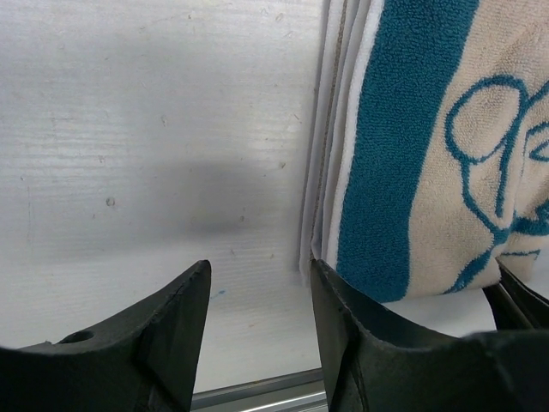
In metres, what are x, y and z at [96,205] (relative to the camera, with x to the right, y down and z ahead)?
(-0.086, -0.002, 0.155)

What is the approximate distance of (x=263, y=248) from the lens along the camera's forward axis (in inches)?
7.55

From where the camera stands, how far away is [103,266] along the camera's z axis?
16.9 cm

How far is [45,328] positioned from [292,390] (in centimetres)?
17.5

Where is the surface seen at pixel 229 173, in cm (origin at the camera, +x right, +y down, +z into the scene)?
(-2.5, -1.7, 16.7)

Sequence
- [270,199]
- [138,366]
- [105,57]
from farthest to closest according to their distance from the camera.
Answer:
[270,199]
[105,57]
[138,366]

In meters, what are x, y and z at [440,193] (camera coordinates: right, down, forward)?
(0.087, -0.008, 0.181)

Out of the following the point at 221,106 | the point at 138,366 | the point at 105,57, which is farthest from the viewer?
the point at 221,106

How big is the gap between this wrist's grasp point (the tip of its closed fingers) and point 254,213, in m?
0.039

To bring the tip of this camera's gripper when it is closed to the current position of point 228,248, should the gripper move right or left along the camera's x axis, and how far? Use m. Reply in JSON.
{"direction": "left", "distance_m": 0.020}

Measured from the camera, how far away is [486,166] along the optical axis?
7.17 inches

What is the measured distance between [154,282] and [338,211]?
0.106 metres

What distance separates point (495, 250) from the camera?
8.09 inches

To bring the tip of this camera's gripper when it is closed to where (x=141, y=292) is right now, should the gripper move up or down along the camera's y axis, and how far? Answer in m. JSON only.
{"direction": "down", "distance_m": 0.021}

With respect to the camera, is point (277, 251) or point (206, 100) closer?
point (206, 100)

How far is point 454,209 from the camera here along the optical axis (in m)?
0.188

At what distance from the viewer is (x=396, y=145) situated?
0.534 ft

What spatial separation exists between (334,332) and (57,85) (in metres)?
0.139

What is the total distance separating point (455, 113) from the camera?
165 millimetres

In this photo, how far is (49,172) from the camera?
144 mm

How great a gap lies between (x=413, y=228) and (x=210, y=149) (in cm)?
11.6

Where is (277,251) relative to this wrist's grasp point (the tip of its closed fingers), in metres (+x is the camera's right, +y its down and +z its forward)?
(0.007, 0.000, 0.047)

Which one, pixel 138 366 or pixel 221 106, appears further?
pixel 221 106

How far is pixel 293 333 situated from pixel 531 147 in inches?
7.23

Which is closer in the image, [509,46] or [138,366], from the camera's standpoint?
[138,366]

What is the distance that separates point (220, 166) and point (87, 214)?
0.066 metres

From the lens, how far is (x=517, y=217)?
0.205 meters
